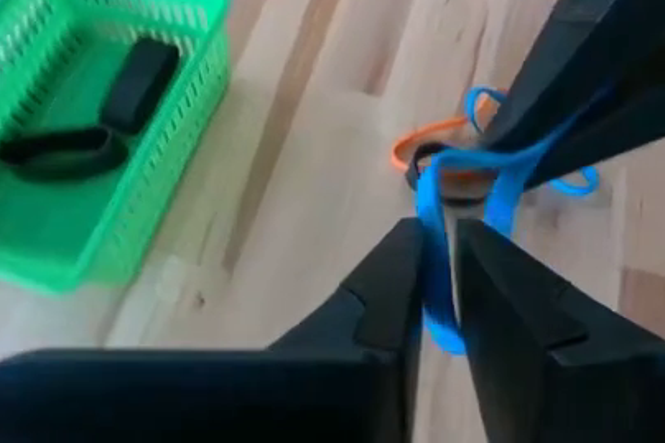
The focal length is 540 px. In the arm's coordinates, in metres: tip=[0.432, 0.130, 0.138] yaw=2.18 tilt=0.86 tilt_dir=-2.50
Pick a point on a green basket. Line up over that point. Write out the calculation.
Green basket: pixel (46, 236)
Going straight down, the gripper lands at: (433, 353)
Error right in the picture ≈ -0.185 m
Error up in the picture ≈ 0.052 m
Picture right, in the arm's axes = (cos(yaw), sin(yaw)) = (cos(2.18), sin(2.18)) = (-0.572, 0.820)
Picture up, in the arm's axes = (-sin(yaw), cos(yaw)) = (-0.820, -0.572)
Move = error right × picture right + error up × picture up = -0.185 × (-0.572, 0.820) + 0.052 × (-0.820, -0.572) = (0.063, -0.181) m
New position = tip + move = (0.432, 0.130) + (0.063, -0.181) = (0.495, -0.051) m
Length of the move = √(0.063² + (-0.181)²) = 0.192 m
Already lined up (within 0.02 m)? 0.192 ≥ 0.02, so no
